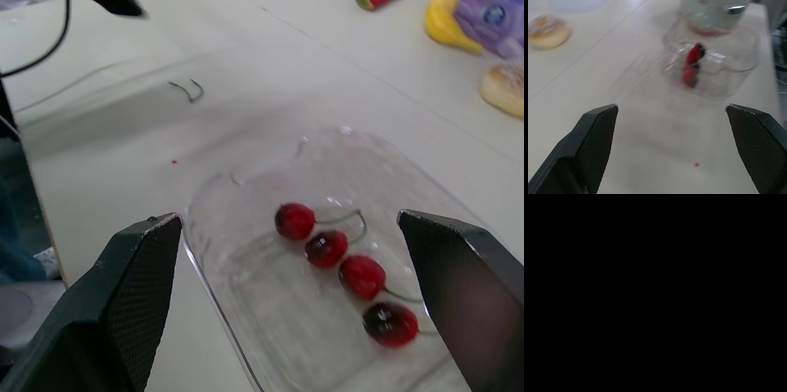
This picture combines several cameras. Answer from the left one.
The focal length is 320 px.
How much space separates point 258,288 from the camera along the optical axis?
0.234 meters

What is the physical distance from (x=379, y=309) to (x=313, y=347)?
50 mm

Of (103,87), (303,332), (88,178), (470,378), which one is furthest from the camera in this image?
(103,87)

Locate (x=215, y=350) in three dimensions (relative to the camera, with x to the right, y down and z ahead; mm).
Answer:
(-30, 101, 210)

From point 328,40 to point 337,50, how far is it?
3.0 cm

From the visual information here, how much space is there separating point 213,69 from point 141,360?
0.403 meters

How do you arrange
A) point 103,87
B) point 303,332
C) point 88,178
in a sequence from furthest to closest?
point 103,87 > point 88,178 > point 303,332

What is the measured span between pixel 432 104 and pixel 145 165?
318 millimetres

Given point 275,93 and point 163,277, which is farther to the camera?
point 275,93

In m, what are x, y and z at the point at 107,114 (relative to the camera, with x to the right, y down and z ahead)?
(-0.177, -0.095, 0.370)

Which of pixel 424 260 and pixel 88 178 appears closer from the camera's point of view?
pixel 424 260

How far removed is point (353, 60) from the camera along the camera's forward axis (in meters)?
0.421

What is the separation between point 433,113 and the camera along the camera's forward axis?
35.2 centimetres

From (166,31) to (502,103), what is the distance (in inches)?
17.83

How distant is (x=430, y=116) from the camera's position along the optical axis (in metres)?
0.347

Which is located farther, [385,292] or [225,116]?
[225,116]

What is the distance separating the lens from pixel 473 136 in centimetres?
32.7

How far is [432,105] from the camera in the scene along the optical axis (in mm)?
359

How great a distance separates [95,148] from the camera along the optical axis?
1.100 ft

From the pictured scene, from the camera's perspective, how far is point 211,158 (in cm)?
31.6

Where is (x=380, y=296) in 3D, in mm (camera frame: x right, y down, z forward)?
(84, 70, 227)

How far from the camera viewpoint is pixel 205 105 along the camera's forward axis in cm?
37.0

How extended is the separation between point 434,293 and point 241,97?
334 millimetres
